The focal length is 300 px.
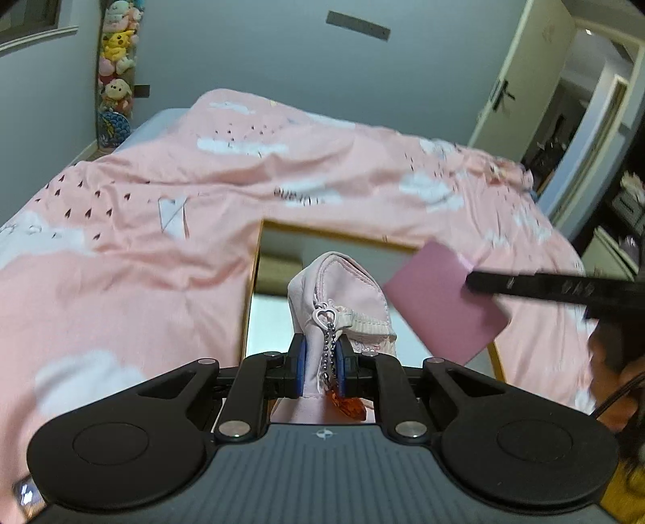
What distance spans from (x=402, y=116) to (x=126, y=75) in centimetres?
187.3

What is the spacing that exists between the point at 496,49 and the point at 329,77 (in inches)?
50.30

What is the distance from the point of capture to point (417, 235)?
62.2cm

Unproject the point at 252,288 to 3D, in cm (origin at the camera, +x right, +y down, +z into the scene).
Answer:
(-8.9, 2.3, 36.3)

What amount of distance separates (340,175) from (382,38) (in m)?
1.586

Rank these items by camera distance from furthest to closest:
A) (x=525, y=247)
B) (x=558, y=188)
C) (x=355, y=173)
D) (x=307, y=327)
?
(x=558, y=188), (x=525, y=247), (x=355, y=173), (x=307, y=327)

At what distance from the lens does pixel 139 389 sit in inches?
2.76

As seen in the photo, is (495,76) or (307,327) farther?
(495,76)

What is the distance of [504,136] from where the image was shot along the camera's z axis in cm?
186.3

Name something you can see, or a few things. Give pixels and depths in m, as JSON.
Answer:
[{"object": "open cardboard box", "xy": [252, 282], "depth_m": 0.356}, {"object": "rumpled pink cloud-print duvet", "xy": [141, 242], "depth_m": 0.377}, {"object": "open door", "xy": [520, 77], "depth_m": 1.484}, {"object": "pale pink fabric pouch", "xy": [343, 290], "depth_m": 0.168}]

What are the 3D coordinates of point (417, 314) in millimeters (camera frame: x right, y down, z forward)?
(76, 37, 238)

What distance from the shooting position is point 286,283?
0.387m

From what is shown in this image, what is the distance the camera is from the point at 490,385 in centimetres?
7.3

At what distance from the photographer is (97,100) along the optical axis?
1295mm

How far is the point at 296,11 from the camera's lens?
1.332m

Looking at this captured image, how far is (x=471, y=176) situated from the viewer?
1.038 metres

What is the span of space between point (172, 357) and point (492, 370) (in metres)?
0.361

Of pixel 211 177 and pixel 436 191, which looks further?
pixel 436 191
